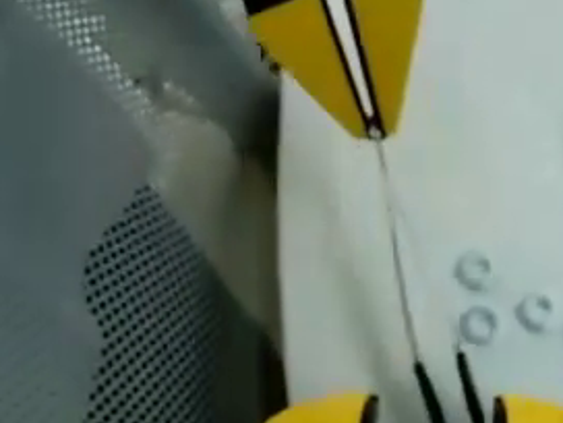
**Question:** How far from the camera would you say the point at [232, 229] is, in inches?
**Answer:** Approximately 8.0 in.

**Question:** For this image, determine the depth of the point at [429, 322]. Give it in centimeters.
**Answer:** It's 14.3 cm away.

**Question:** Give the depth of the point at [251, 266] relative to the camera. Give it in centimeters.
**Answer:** About 19.8 cm from the camera.

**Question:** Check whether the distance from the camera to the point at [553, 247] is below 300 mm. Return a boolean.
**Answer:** true

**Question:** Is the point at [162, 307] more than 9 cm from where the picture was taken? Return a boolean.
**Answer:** true

